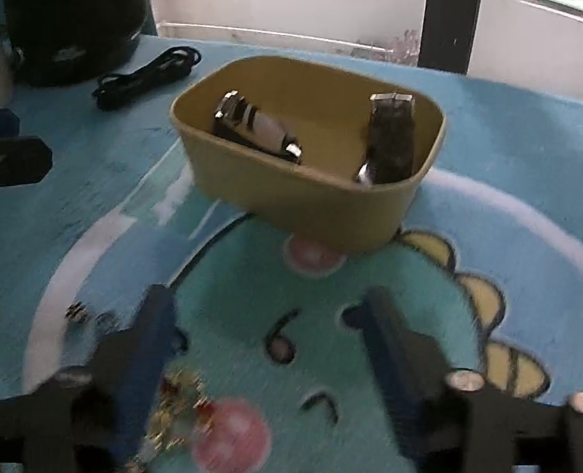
The range offset of the surface at (519,42) beyond the surface at (468,42) is 103.3 cm.
Of the surface at (30,85) and the surface at (182,98), the one nearer the lens is the surface at (182,98).
The surface at (153,343) appears at a camera distance of 9.4 cm.
From where the picture was taken, the surface at (231,308) is about 21.9 cm away.
The distance from the camera to the surface at (11,165) is 13.6 cm.
Going straight from the surface at (153,343) to the surface at (468,42) covers 52.5 cm.
As the crow flies, the surface at (30,85) to the surface at (231,308) is 37.1 cm.
